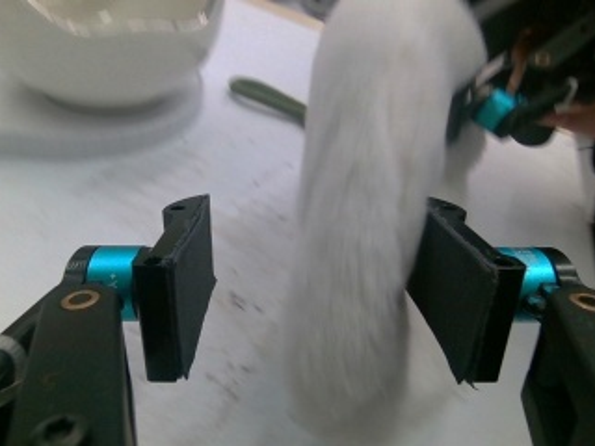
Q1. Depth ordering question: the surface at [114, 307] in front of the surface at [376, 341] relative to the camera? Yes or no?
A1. Yes

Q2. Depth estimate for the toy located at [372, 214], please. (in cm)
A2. 11.5

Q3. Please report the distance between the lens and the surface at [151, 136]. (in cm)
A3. 22.8

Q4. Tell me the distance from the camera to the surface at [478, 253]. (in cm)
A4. 8.2

